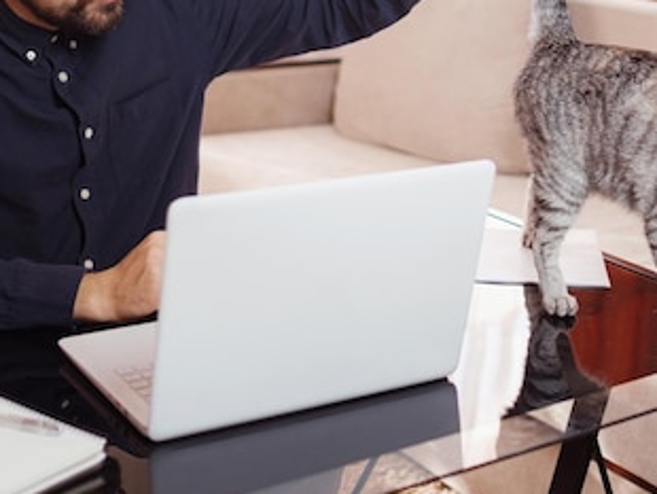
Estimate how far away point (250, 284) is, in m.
1.152
